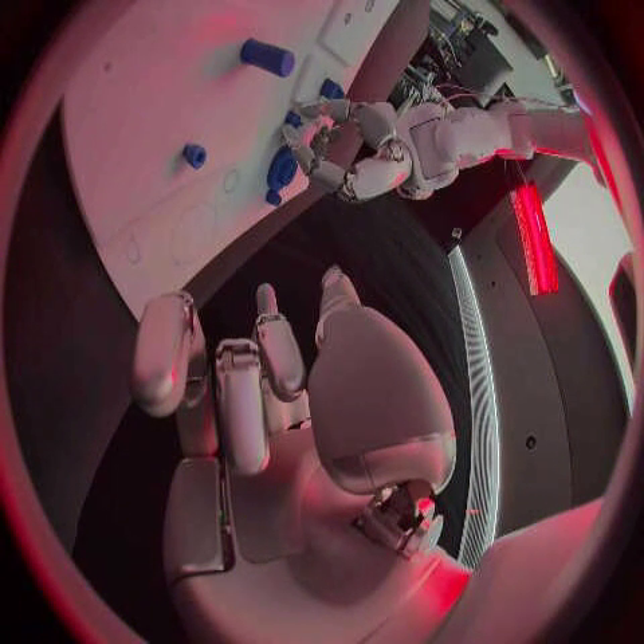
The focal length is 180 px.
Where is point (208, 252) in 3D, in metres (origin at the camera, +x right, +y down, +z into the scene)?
(-0.141, -0.070, 0.202)

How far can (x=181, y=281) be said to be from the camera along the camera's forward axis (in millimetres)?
178

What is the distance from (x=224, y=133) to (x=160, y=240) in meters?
0.095

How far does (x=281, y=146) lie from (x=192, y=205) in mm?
140

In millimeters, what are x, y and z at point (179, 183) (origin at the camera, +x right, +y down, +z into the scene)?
(-110, -87, 102)

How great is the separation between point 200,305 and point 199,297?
2.0 cm

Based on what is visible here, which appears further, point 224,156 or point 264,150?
point 264,150

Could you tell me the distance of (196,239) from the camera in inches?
6.56

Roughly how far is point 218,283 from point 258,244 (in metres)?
0.118

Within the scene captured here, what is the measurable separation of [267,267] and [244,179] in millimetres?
200

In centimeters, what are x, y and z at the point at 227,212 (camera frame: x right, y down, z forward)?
(-11.2, -10.7, 19.1)

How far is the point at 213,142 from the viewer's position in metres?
0.111

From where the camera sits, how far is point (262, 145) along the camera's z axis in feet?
0.550

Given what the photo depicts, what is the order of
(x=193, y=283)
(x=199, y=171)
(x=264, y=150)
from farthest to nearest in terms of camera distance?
1. (x=193, y=283)
2. (x=264, y=150)
3. (x=199, y=171)

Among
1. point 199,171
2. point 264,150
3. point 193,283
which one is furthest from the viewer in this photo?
point 193,283

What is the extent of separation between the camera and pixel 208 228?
0.176 m

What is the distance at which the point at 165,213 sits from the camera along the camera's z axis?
109 millimetres

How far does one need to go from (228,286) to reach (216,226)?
0.457 ft

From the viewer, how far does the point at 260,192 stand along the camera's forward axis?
0.233 metres

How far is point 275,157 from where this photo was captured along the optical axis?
20.5cm

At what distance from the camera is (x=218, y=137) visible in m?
0.110

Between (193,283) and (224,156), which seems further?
(193,283)
